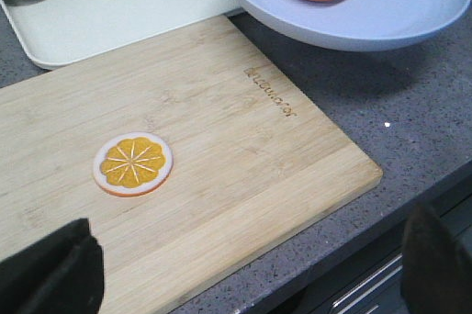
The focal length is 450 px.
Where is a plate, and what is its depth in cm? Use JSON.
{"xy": [401, 2], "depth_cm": 41.1}
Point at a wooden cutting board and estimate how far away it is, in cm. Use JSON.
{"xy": [264, 165], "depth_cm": 34.4}
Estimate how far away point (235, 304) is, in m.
0.29
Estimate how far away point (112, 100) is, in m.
0.38
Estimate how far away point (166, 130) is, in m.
0.36
